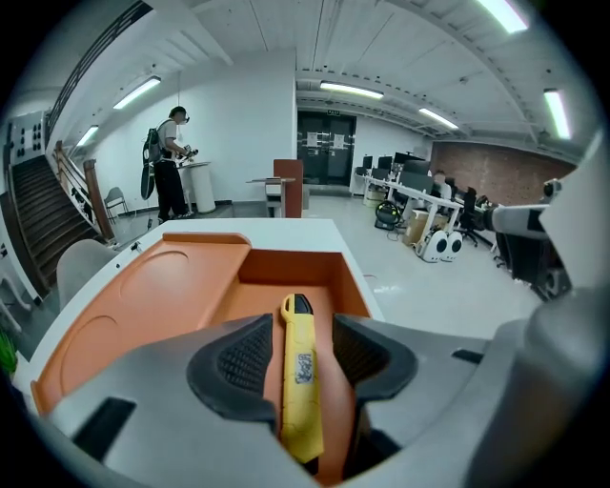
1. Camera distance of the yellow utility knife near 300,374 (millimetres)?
93 millimetres
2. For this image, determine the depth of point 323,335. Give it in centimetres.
14.5 centimetres
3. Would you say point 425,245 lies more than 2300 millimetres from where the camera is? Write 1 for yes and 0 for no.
0
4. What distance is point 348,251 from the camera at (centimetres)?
30.1 centimetres
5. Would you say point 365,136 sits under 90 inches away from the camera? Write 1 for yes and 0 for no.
0
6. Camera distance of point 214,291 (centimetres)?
10.2 centimetres
